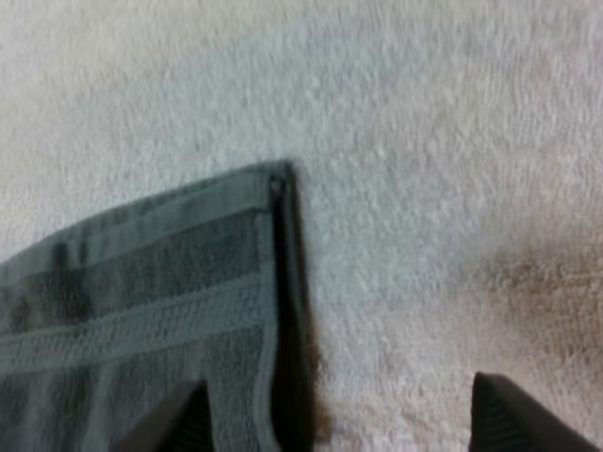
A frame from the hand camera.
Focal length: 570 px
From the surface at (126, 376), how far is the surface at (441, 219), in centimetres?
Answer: 18.5 centimetres.
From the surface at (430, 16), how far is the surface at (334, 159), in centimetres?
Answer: 7.1 centimetres.
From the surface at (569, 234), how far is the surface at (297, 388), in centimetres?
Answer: 12.8 centimetres.
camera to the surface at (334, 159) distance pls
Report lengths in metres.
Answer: 0.257 metres.
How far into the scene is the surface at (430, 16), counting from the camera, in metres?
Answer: 0.240 metres.
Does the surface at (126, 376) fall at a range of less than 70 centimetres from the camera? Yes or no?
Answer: Yes.
